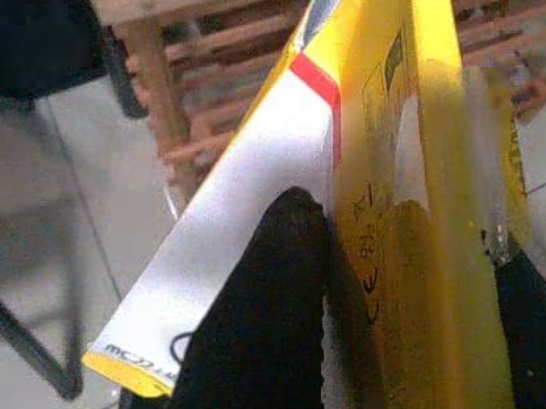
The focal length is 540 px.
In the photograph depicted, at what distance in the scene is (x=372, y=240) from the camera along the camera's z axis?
82 millimetres

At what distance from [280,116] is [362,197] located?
0.128 feet

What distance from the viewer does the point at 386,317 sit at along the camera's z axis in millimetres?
75

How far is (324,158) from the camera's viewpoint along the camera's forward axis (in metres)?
0.120

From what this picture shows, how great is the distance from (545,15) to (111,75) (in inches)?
21.48

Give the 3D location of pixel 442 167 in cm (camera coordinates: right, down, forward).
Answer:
(2.0, -0.4, 6.2)

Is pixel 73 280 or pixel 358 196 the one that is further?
pixel 73 280

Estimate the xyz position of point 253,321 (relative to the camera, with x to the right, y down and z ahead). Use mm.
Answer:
(-2, 15, 68)

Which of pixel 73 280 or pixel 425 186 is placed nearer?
pixel 425 186

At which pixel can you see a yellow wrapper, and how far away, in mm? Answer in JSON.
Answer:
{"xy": [412, 146], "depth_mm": 68}

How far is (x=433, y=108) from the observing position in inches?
2.57

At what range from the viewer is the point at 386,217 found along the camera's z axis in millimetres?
77

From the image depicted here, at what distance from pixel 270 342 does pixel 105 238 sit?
0.705 m

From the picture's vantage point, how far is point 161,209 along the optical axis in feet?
2.474

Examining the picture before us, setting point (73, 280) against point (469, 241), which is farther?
point (73, 280)

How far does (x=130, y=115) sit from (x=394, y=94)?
76.1 cm

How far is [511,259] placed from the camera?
0.070 meters

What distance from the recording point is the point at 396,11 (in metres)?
0.081
